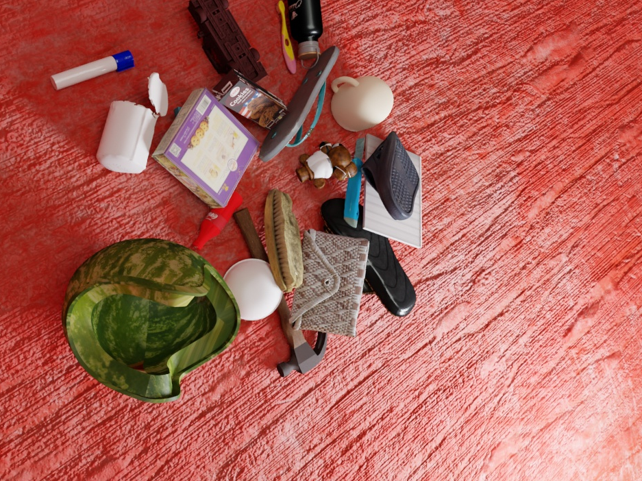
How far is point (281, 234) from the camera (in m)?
1.099
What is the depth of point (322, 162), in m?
1.153
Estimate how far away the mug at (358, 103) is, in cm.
120.5
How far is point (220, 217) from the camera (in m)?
1.072
